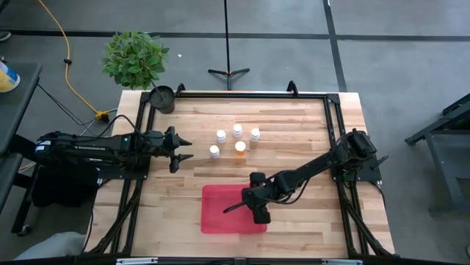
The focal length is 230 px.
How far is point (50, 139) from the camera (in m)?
0.777
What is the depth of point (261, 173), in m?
0.901
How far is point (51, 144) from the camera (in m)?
0.774
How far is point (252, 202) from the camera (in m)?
0.732
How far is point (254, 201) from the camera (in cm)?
72.4
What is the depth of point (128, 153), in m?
0.797
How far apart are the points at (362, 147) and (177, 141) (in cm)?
60.1
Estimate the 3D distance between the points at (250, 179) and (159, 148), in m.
0.359
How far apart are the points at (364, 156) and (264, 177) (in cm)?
36.2
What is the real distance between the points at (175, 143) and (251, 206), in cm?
34.2
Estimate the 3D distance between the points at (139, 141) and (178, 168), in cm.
16.5
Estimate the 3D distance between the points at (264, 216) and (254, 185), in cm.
11.5
